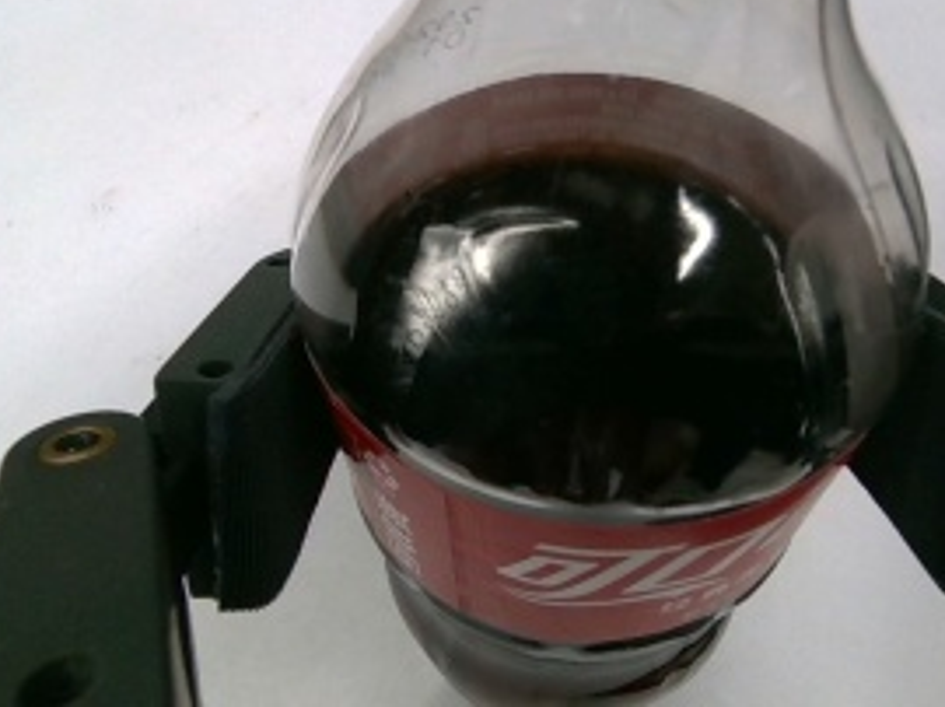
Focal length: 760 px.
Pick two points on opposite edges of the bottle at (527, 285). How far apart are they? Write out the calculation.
True size ≈ 6.6 cm
Endpoints: (295, 285), (922, 285)
Apparent size = 922 - 295 = 627 px
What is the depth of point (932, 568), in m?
0.085
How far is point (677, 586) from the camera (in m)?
0.080
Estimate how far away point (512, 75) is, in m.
0.067
